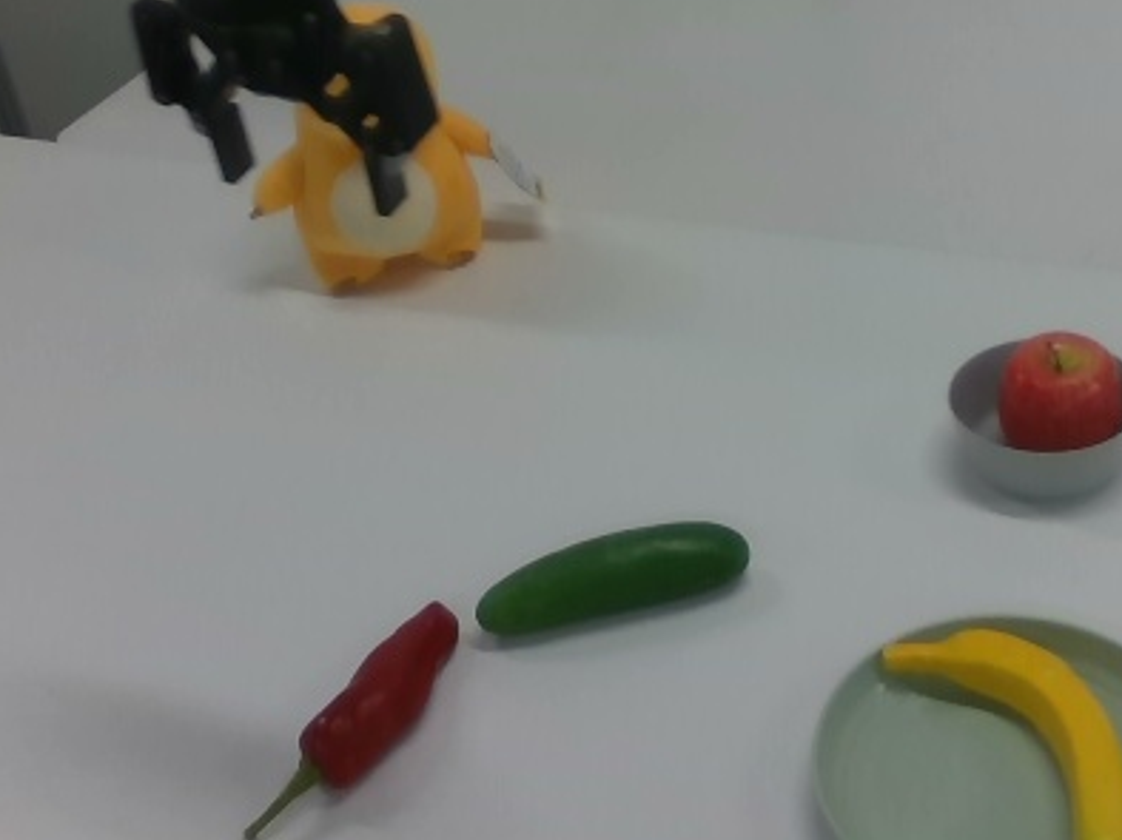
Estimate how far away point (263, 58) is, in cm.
80.5
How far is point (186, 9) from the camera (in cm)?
77.3
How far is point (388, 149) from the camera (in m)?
0.81
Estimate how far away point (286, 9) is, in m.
0.76
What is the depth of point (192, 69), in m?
0.86
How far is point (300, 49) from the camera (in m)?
0.79
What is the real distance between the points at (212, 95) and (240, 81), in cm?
1.7
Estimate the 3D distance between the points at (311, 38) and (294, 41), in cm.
1.1
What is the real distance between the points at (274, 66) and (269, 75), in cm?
1.9
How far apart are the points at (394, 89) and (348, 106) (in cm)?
3.3
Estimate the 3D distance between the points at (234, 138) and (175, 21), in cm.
7.0
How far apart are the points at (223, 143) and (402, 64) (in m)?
0.12
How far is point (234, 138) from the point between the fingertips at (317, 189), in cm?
5.0
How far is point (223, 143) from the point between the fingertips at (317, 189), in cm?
5.2
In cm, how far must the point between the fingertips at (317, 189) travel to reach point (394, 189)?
5.6
